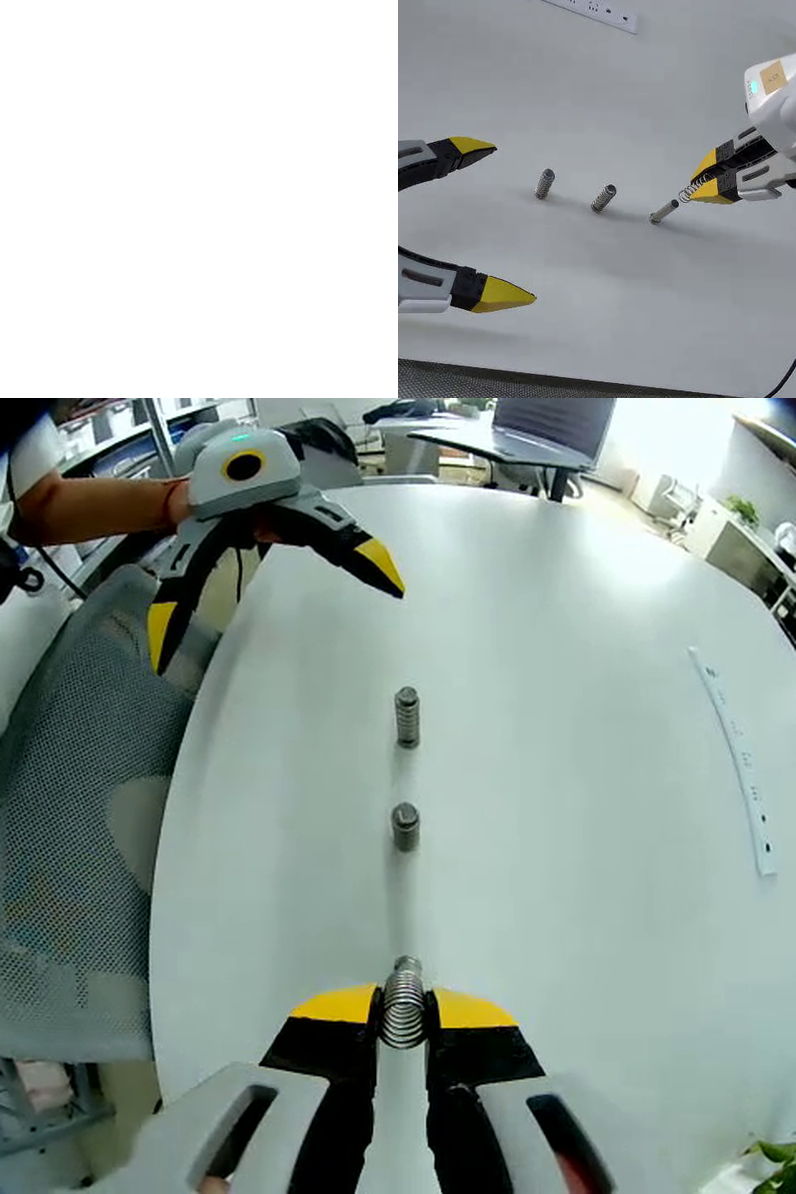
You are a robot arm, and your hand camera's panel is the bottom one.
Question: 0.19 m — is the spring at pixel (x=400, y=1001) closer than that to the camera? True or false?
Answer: True

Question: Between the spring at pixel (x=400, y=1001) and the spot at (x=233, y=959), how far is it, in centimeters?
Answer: That's roughly 16.6 cm.

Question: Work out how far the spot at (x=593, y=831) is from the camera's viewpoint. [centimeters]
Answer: 23.2 cm.

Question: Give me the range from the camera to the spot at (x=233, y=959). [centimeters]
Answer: It's roughly 20.6 cm from the lens.

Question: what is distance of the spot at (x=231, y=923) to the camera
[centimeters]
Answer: It's about 21.6 cm away.

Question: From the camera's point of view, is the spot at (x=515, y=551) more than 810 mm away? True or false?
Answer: False

